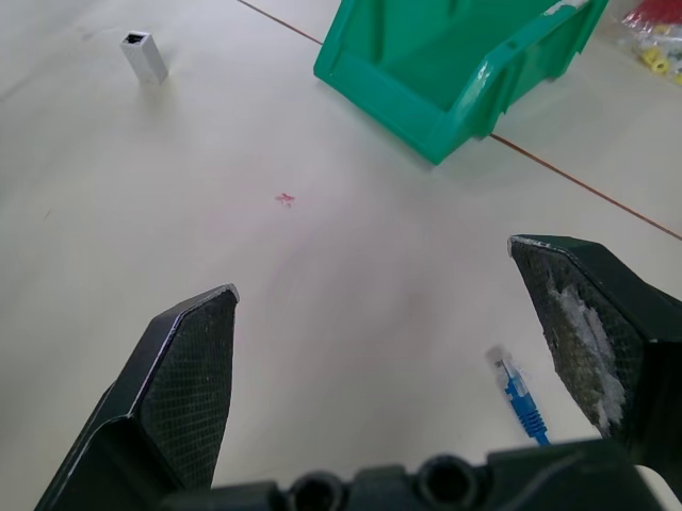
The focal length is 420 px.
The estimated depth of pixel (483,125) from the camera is 0.279 m.
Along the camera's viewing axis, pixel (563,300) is 0.078 m out.
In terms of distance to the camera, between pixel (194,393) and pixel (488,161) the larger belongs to pixel (488,161).
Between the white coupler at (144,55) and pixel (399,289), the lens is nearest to pixel (399,289).
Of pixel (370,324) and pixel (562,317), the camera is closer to pixel (562,317).
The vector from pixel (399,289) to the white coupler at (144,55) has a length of 0.250 m.
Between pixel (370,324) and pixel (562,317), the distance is 0.157 m.
